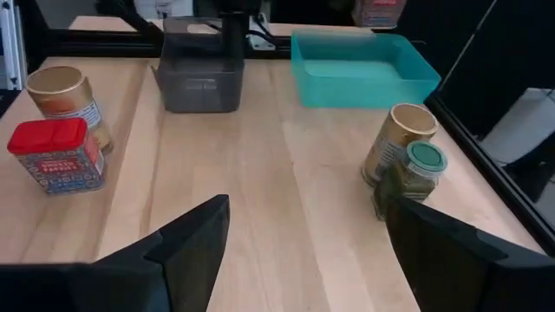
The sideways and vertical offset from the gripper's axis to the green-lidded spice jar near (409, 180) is 132 mm right and 75 mm down.
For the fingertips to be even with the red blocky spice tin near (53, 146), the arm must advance 180 mm.
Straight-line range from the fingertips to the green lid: 241 mm.
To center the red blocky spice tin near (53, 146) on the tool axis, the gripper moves 246 mm left and 35 mm down.
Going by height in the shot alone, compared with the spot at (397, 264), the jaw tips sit higher.
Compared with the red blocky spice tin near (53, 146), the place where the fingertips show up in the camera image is lower.
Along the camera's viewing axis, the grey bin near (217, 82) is 416 mm out.
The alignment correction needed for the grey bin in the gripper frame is 102 mm left and 13 mm up.
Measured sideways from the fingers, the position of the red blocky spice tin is 246 mm left.
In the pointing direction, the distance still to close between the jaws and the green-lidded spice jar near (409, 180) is 181 mm.
